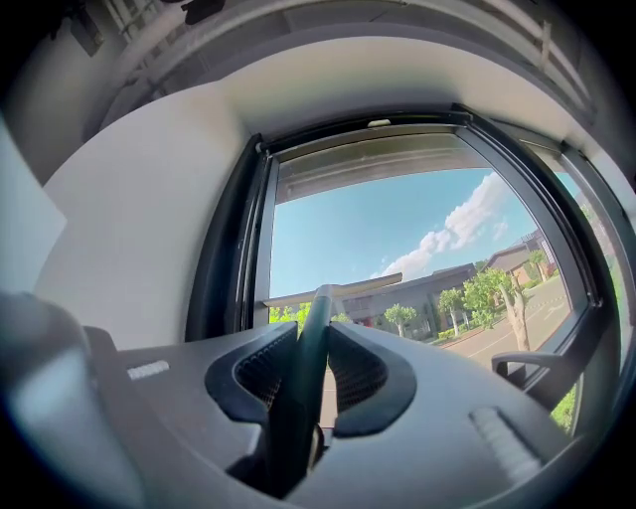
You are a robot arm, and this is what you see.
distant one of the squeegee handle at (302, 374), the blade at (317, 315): The blade
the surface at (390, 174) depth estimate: 430 mm
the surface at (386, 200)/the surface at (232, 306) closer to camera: The surface at (232, 306)
